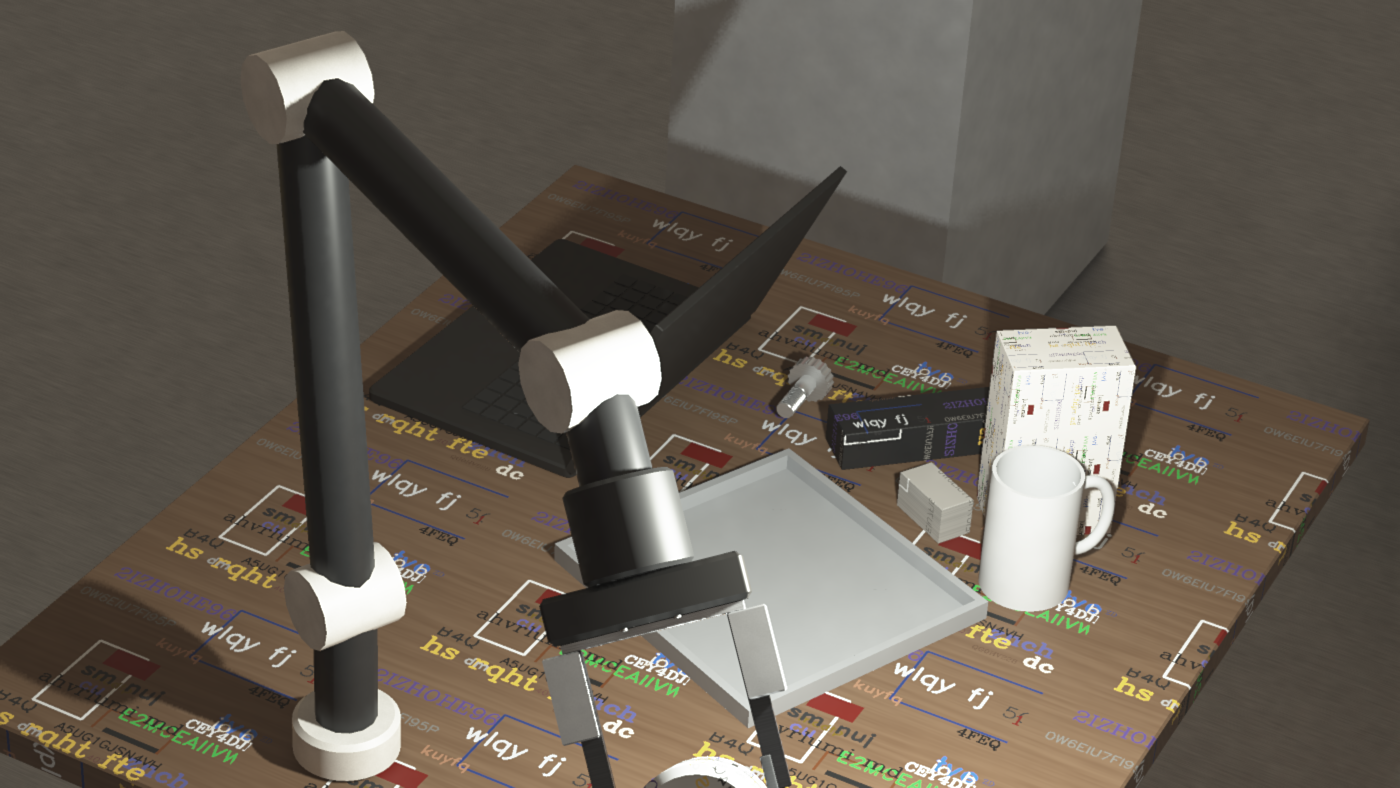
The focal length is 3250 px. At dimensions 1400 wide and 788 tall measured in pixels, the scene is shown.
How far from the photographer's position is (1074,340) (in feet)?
8.650

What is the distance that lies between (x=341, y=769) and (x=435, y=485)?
0.383 meters

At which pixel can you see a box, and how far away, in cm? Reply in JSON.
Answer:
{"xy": [1061, 403], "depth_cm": 262.0}

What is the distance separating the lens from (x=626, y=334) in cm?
201.8

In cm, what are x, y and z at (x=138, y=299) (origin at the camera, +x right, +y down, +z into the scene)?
(-72.2, -12.1, 418.2)

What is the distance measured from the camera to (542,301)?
203.1 centimetres

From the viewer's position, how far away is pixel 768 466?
8.977 feet

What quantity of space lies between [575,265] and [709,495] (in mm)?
367

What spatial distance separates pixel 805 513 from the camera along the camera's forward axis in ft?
8.860

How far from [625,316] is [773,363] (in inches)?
34.16

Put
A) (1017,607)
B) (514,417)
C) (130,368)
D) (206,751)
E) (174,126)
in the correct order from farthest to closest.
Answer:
(174,126) → (130,368) → (514,417) → (1017,607) → (206,751)

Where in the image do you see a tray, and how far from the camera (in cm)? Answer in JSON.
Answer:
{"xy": [808, 584], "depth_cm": 262.1}

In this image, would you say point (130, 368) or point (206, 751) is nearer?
point (206, 751)

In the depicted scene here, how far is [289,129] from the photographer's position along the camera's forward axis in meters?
2.123

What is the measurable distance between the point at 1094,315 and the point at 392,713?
2.030 meters

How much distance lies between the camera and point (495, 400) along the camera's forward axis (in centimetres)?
279.9

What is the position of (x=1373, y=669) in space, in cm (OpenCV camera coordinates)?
(76.2, 31.2, 367.9)

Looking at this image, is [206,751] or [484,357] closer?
[206,751]

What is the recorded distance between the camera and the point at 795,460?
2739 mm
